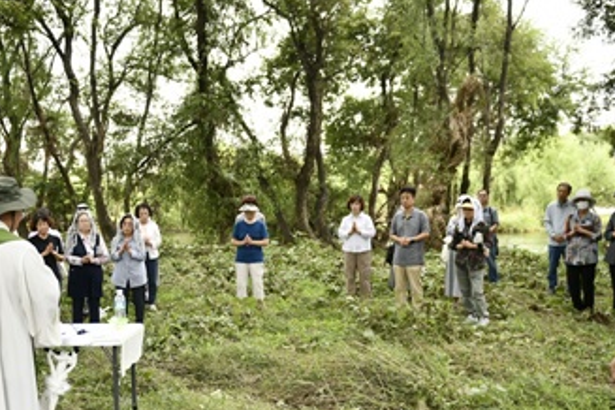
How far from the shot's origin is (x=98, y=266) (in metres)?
9.50

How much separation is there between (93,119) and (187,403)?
1819 cm

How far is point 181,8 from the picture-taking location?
75.2ft

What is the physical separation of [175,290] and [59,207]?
13.3 metres

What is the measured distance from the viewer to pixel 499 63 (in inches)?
966

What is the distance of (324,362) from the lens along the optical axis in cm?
742

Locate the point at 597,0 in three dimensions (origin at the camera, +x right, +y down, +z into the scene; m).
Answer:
(7.52, -5.27, 20.32)

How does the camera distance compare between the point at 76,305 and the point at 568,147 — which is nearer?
the point at 76,305

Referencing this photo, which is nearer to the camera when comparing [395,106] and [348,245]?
[348,245]

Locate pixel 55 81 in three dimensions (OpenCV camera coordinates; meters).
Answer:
(-9.70, -4.73, 27.86)

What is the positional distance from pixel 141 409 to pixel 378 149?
2377 cm

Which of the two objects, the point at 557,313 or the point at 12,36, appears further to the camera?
the point at 12,36

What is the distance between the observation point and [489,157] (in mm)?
22178

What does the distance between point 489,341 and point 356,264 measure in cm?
335

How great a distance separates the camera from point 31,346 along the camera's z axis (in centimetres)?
386

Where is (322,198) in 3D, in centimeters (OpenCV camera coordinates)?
(48, -19, 2468)

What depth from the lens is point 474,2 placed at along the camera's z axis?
70.3 ft

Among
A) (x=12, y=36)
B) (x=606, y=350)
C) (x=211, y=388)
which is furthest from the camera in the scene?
(x=12, y=36)

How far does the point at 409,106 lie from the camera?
26452 millimetres

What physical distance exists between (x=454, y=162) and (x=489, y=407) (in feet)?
42.9

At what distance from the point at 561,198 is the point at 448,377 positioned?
5.69 meters

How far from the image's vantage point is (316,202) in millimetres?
25960

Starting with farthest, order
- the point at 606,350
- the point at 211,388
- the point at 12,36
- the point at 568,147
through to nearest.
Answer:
the point at 568,147 > the point at 12,36 > the point at 606,350 > the point at 211,388
